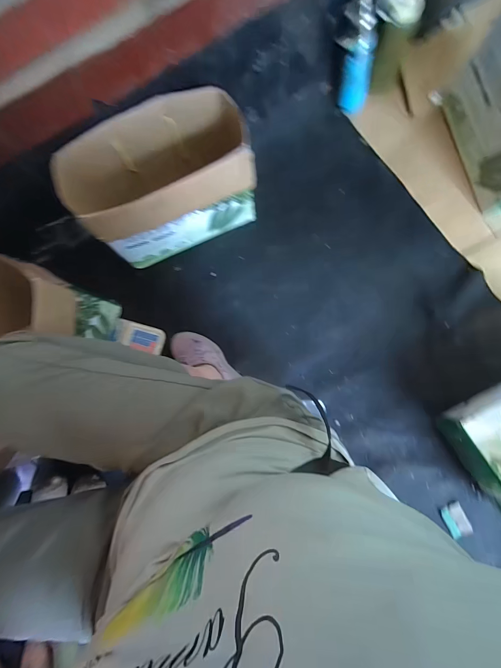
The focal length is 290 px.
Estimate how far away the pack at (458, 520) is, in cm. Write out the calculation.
Endpoints: (448, 504), (465, 537)
Physical span ~ 8.8 cm
Span in pixels = sqrt((465 - 448)**2 + (537 - 504)**2) = 37 px
Distance from the camera = focal length * physical span / span in pixels = 290 * 8.8 / 37 = 69.0 cm
